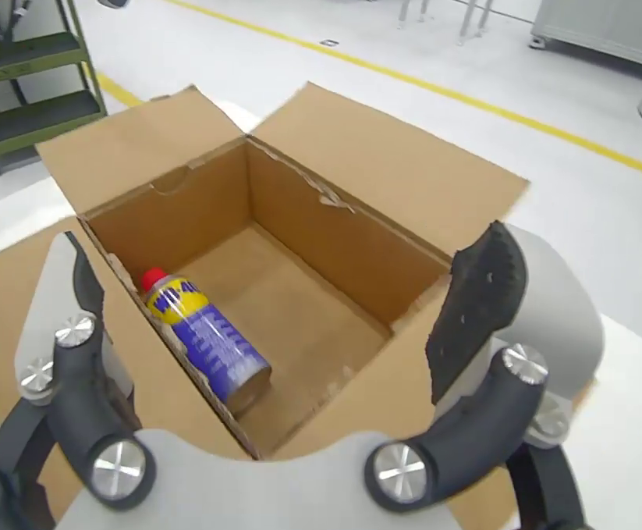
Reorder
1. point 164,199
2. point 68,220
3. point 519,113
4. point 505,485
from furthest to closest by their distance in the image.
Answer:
point 519,113 → point 164,199 → point 68,220 → point 505,485

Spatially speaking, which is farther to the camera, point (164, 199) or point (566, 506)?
point (164, 199)

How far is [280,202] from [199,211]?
109 mm

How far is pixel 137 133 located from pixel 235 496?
47.3cm

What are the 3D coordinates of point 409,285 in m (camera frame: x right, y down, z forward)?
(0.087, 0.022, 0.406)

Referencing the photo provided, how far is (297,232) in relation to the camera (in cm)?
50.8

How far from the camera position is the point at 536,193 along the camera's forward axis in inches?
67.22

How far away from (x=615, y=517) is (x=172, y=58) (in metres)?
2.957

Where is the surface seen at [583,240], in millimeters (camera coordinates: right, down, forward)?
(1014, -91, 1535)

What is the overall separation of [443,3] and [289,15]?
5.291 ft

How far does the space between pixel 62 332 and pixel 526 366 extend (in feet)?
0.328

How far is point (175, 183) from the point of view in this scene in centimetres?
42.8

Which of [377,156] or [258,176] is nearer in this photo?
[377,156]

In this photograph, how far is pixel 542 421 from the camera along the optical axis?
0.083 metres

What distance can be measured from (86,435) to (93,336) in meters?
0.023

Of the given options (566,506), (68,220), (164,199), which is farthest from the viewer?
(164,199)

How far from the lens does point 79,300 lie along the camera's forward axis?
0.290 ft

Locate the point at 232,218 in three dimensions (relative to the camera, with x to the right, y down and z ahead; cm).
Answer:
(-13.5, -6.6, 53.6)

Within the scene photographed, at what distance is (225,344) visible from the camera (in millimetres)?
383

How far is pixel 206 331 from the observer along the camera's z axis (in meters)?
0.389

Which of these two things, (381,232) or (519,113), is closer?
(381,232)

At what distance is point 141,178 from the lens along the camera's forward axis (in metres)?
0.401

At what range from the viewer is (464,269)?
0.353 feet
